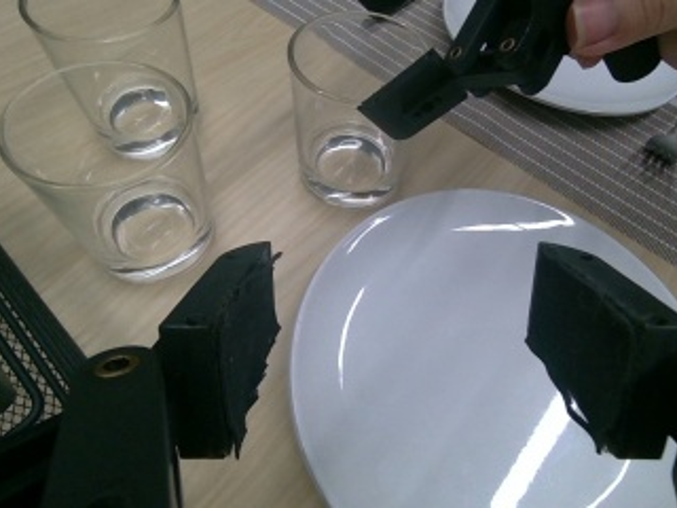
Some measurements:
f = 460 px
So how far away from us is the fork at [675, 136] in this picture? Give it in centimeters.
32.2 centimeters, roughly.
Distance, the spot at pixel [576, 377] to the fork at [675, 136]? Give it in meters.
0.333 meters
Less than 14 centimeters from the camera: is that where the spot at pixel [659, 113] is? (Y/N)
N
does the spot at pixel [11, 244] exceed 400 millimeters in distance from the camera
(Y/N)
N
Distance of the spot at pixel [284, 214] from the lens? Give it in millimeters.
The camera is 275 millimeters from the spot at pixel [284, 214].
